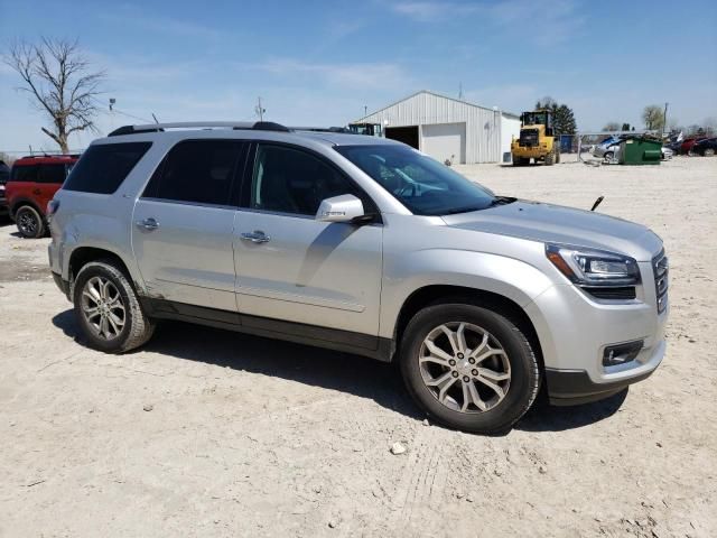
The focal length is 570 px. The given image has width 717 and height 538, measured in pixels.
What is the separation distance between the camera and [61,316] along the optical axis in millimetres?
6328

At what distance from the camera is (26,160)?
1292 cm

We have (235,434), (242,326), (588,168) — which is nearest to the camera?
(235,434)

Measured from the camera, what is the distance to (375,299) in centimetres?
366

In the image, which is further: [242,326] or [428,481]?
[242,326]

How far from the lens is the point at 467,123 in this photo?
46812mm

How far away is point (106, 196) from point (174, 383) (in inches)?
68.1

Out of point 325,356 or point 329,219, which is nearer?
point 329,219

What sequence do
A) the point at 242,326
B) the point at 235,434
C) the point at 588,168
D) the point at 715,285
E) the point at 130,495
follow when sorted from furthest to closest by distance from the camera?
1. the point at 588,168
2. the point at 715,285
3. the point at 242,326
4. the point at 235,434
5. the point at 130,495

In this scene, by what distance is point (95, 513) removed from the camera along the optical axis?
2.83m

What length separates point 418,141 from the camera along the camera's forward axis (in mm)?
48875

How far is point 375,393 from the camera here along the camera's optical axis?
4.12 m

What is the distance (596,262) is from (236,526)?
2345mm

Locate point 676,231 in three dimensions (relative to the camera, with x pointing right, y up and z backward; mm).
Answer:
(5630, 665, -10078)

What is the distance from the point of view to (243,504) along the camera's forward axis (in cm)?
288

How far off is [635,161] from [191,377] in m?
34.1

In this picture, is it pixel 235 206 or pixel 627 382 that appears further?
pixel 235 206

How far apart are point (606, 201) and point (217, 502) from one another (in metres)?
14.8

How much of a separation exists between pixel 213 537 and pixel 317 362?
2196 millimetres

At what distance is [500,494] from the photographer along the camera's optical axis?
9.58 ft

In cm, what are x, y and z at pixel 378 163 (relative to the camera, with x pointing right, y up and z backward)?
(14, 76, -406)

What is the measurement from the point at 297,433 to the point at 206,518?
891 mm

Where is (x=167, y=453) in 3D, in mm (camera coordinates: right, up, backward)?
(-1132, -1092, -3369)
